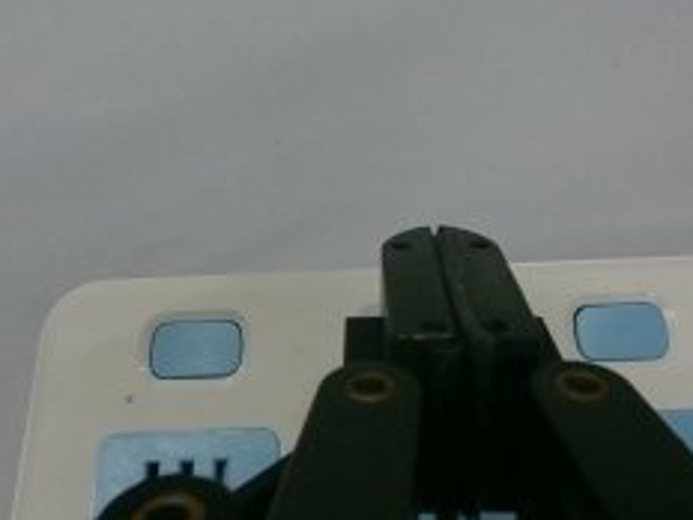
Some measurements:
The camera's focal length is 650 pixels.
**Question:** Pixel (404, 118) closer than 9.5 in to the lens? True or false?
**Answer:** True.

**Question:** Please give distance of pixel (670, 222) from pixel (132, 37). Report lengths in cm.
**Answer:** Roughly 16.3 cm.

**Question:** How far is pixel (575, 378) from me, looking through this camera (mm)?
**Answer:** Roughly 73 mm.

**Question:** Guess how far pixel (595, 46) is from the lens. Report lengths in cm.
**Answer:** Roughly 18.6 cm.

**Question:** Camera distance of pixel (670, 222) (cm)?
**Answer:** Roughly 16.5 cm.

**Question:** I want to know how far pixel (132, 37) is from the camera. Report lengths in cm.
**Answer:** Roughly 19.6 cm.

